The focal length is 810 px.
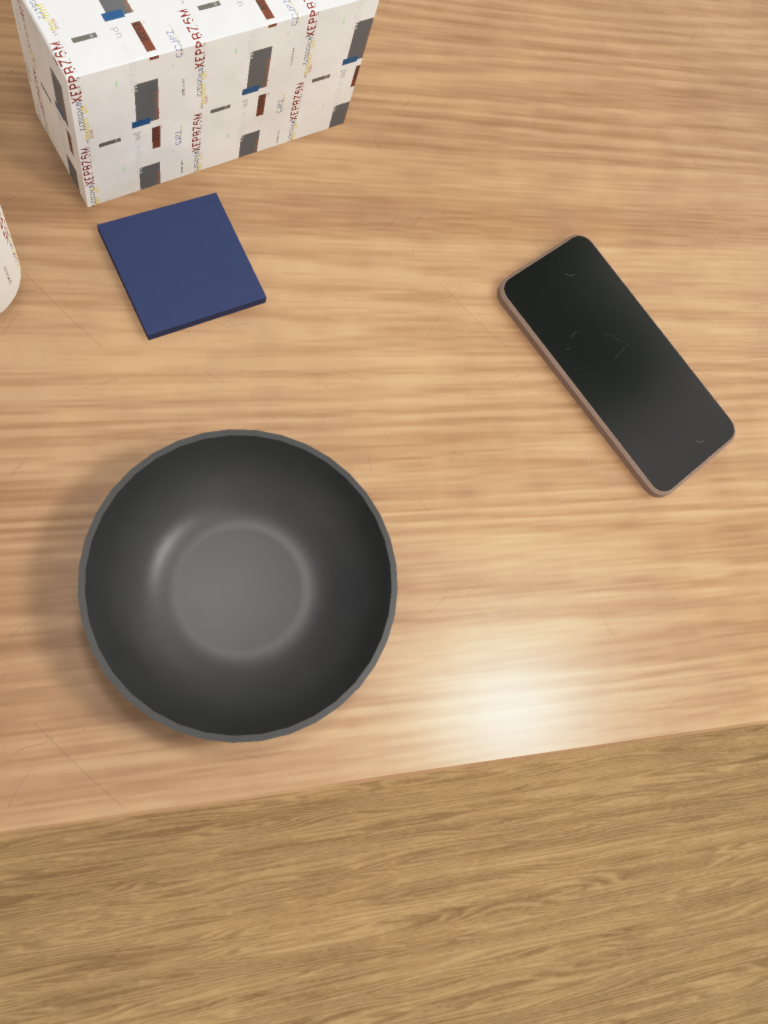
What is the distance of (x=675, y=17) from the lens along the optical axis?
22.68 inches

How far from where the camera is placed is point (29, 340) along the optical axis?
1.342 feet

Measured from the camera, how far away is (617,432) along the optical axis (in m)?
0.472

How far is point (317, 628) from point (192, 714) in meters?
0.074

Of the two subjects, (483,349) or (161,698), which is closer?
(161,698)

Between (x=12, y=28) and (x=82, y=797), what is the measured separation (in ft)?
1.343

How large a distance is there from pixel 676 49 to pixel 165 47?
1.262 ft

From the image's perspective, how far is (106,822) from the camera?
0.952 m

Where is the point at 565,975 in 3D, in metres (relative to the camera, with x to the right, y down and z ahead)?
(0.232, 0.592, 1.039)

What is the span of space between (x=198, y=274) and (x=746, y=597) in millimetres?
361

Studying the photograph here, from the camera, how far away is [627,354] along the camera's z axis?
0.487 meters

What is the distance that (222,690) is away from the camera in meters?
0.381

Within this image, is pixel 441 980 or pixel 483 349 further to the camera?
pixel 441 980

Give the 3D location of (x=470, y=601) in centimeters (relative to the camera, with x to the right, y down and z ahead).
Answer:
(4.6, 4.8, 43.4)

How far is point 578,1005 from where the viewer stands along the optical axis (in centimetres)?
103.4

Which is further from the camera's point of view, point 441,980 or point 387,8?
point 441,980

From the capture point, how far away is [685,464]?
47.8 cm
